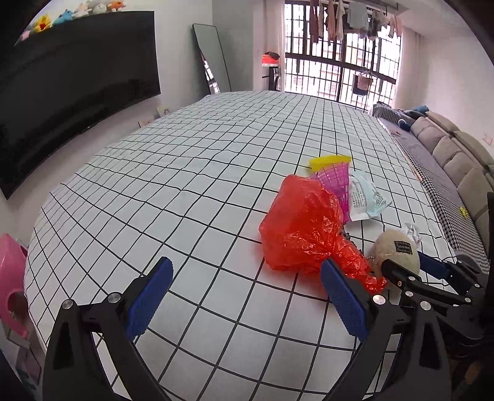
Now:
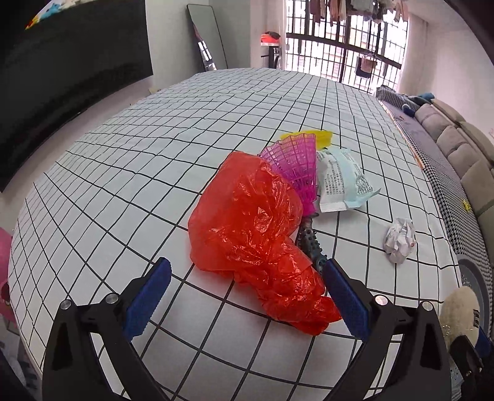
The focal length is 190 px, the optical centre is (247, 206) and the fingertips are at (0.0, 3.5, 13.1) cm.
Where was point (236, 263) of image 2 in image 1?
[311, 256]
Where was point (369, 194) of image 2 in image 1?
[383, 206]
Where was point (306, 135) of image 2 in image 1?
[343, 164]
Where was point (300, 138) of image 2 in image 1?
[340, 166]
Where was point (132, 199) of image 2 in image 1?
[185, 213]
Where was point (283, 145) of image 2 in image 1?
[327, 171]
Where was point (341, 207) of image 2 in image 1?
[365, 216]
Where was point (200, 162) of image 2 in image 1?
[244, 182]
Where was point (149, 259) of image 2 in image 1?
[218, 265]
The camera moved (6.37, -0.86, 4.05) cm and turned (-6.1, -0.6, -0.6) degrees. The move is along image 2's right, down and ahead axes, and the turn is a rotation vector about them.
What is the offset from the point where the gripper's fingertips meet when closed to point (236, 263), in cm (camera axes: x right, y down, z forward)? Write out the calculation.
Same point in image 1: (311, 256)
Lens distortion: too large to triangulate
Depth ≈ 11.5 cm
Right of the camera ≈ -0.7 cm
Down from the camera ≈ 3.6 cm
Offset = (right, down, depth) - fingertips = (-0.7, 3.6, 11.5) - (0.0, 3.5, 13.1) = (-0.7, 0.1, -1.6) cm
Between the fingers? yes
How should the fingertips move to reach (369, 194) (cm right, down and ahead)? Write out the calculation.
Same point in image 1: (383, 206)
Lens distortion: too large to triangulate
Depth ≈ 17.3 cm
Right of the camera ≈ 13.0 cm
Down from the camera ≈ -1.3 cm
Offset = (right, down, depth) - fingertips = (13.0, -1.3, 17.3) - (0.0, 3.5, 13.1) = (13.0, -4.8, 4.2) cm
Between the fingers? no
